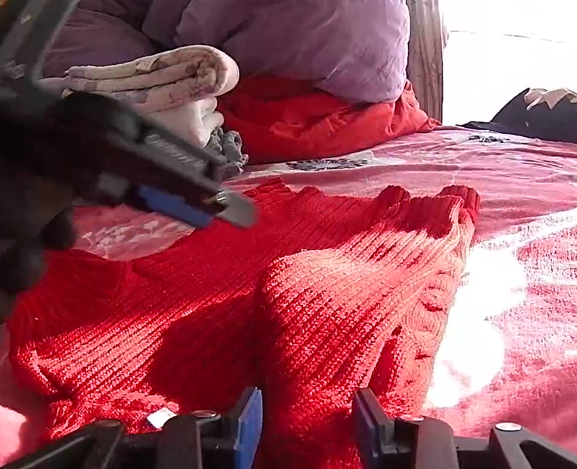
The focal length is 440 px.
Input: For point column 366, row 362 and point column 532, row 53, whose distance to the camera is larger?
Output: point column 532, row 53
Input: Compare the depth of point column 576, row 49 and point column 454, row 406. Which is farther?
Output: point column 576, row 49
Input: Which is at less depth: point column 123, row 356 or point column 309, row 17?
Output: point column 123, row 356
